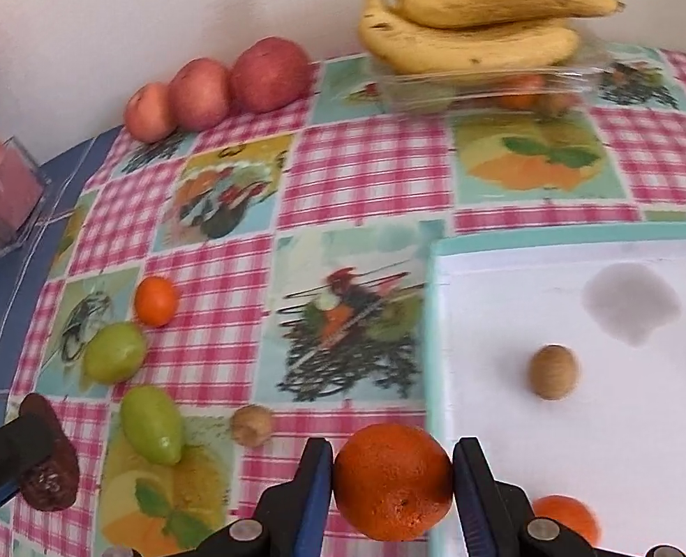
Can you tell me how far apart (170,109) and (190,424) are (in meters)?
0.330

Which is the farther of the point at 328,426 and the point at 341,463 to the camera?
the point at 328,426

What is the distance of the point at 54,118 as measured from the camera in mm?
517

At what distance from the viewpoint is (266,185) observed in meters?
0.330

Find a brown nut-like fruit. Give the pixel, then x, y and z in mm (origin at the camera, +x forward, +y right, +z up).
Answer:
(252, 425), at (208, -48, -74)

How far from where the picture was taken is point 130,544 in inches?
8.24

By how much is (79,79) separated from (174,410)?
1.661 ft

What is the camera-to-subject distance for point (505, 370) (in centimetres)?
20.1

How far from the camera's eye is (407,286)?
0.815ft

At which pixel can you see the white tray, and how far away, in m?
(435,419), 0.176 m

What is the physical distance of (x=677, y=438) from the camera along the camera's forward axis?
0.152 metres

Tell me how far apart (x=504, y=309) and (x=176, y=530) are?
0.229 meters

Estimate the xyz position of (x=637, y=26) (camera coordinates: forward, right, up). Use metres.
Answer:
(0.314, 0.292, 0.283)

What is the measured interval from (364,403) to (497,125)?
23.0cm

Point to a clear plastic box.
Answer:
(488, 88)

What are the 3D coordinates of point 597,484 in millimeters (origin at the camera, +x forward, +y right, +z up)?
(157, 118, -94)

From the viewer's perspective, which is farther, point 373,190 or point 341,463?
point 373,190

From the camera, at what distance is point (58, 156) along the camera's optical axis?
0.571 metres

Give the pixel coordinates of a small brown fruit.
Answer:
[554, 371]

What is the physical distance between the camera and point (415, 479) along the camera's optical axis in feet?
0.331

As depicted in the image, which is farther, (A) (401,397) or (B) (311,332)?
(B) (311,332)
